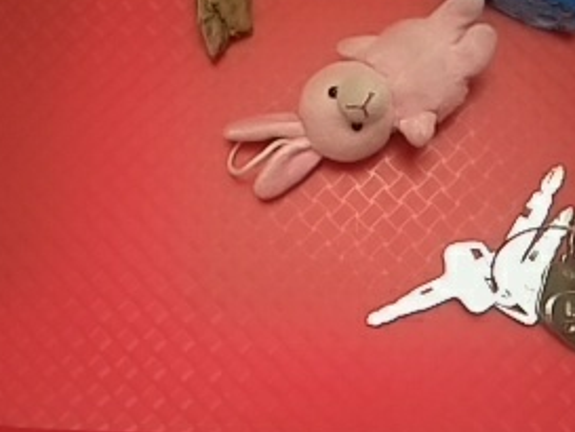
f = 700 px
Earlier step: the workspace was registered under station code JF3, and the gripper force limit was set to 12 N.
[request] The spot at x=1, y=397 is how far from the camera (cm)?
[reply] roughly 28.2 cm
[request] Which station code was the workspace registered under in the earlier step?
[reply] Station code JF3
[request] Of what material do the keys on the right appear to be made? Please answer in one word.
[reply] Metal
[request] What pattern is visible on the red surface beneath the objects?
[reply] A woven crosshatch pattern
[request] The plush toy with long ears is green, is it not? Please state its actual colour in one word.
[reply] Pink
